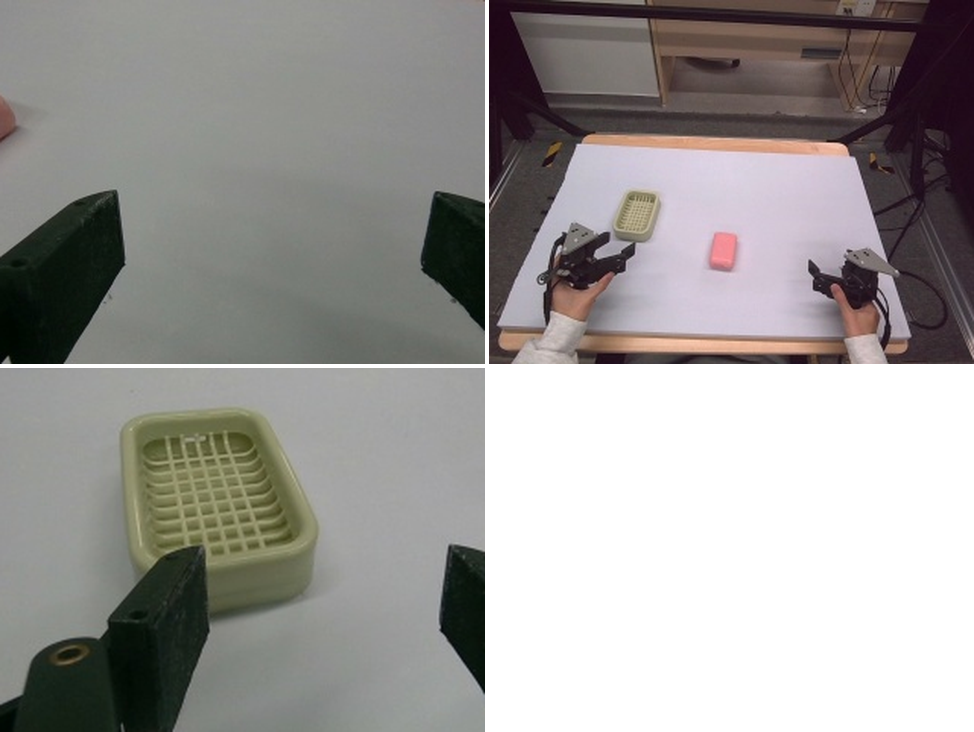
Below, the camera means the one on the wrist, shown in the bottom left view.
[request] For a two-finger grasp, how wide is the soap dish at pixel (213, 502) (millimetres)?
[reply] 84
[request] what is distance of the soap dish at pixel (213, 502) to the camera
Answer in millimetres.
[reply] 207
